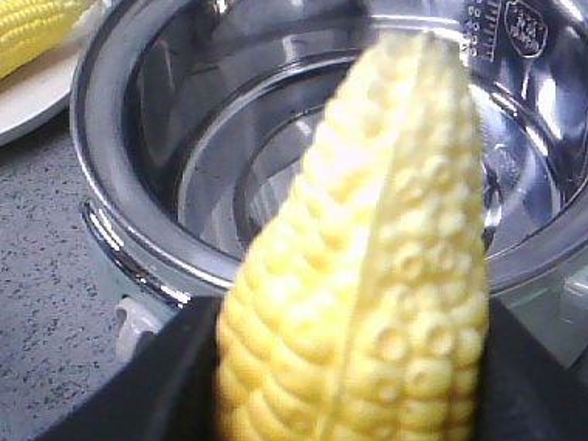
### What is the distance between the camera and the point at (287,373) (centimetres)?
9.4 cm

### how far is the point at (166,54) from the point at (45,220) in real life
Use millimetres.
149 mm

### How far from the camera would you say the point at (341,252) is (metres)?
0.093 m

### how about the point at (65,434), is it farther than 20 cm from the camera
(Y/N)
N

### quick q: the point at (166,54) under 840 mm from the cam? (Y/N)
Y

